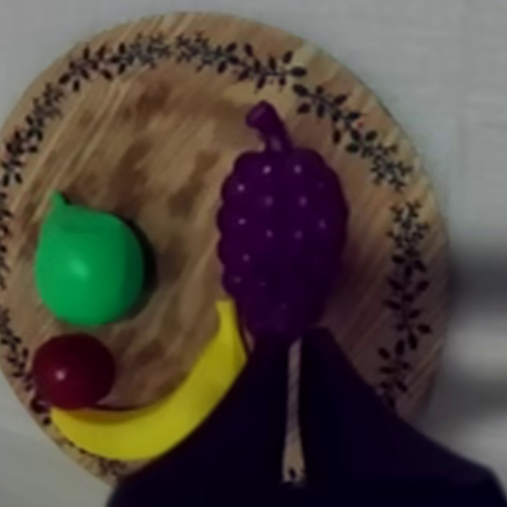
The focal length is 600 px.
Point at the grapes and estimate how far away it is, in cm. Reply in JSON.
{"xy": [281, 237], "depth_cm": 29.5}
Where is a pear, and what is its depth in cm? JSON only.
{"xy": [88, 260], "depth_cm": 31.9}
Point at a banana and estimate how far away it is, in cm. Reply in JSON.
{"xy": [168, 414], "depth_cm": 34.0}
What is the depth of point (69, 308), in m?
0.323
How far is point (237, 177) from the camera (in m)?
0.304
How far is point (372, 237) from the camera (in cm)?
32.9
